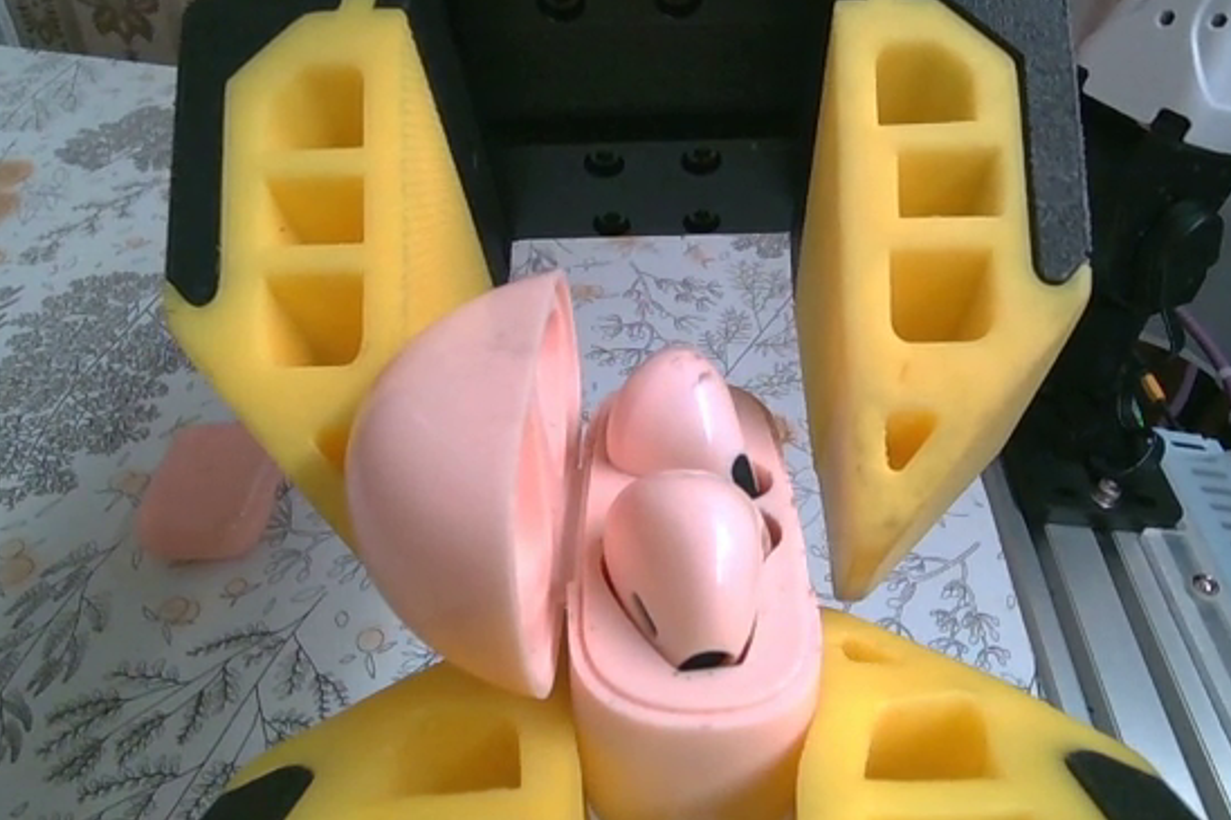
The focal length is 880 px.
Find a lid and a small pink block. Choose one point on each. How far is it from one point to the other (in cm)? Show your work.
Lid: pixel (466, 430), depth ≈ 6.4 cm
Small pink block: pixel (205, 506), depth ≈ 31.4 cm
Gap in the image plane ≈ 16.2 cm
Depth gap = 31.4 − 6.4 = 25.0 cm
Total distance = √(gap in the image plane² + depth gap²) = √(16.2² + 25.0²) = 29.8 cm
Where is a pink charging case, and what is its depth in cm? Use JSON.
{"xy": [479, 495], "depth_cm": 6.1}
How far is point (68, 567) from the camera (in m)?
0.31
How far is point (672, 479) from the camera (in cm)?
7.0
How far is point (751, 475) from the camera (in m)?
0.08
